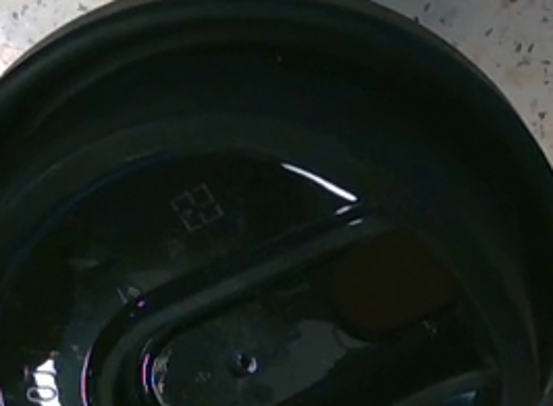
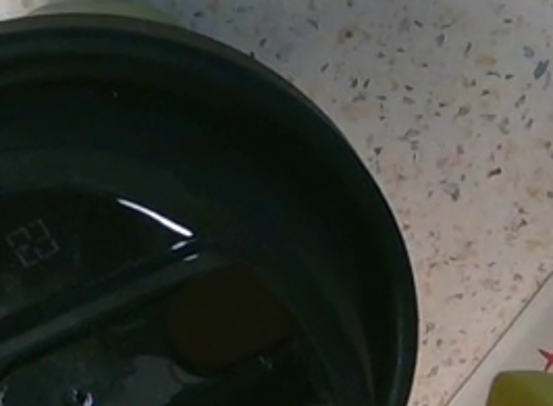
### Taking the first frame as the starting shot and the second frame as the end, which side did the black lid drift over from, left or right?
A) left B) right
B

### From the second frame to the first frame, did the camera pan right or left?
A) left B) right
A

